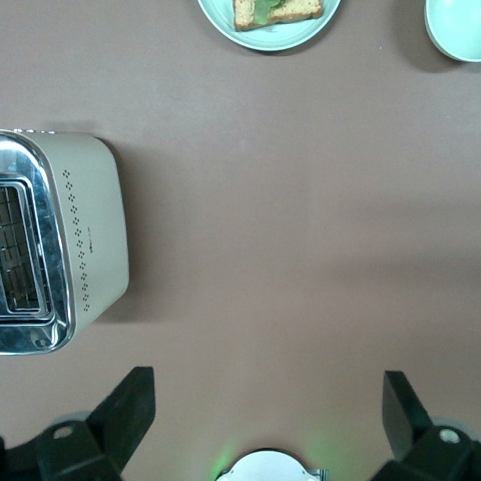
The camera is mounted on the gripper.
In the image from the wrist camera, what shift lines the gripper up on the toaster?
25.0 cm to the left, 8.2 cm up

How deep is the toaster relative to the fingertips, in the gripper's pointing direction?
24.8 cm

